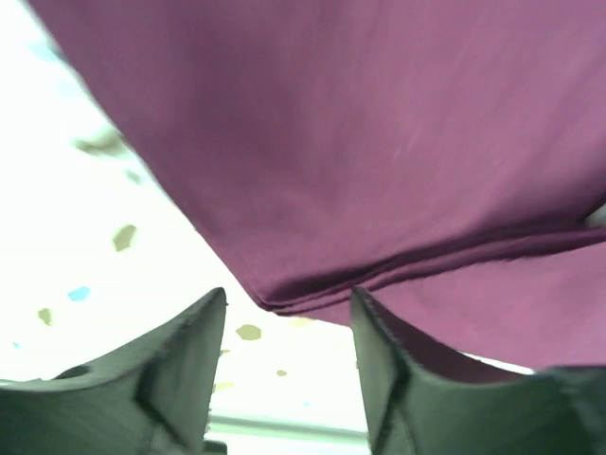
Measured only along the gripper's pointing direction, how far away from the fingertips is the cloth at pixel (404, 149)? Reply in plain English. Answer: For the fingertips to be even with the cloth at pixel (404, 149), the arm must advance 5.0 centimetres.
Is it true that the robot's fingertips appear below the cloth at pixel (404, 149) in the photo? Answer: Yes.
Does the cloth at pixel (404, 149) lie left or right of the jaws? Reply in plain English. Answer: Relative to the end effector, the cloth at pixel (404, 149) falls on the right.
